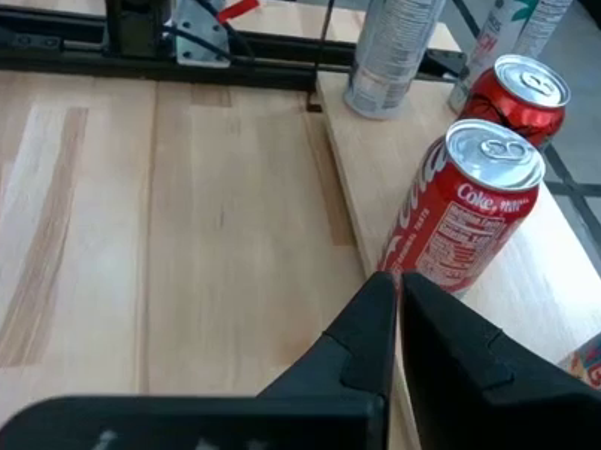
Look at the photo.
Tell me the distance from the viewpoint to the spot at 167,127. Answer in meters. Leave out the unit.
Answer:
0.454
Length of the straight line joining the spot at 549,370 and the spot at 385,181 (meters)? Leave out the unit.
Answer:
0.342
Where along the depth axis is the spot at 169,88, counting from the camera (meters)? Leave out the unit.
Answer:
0.488
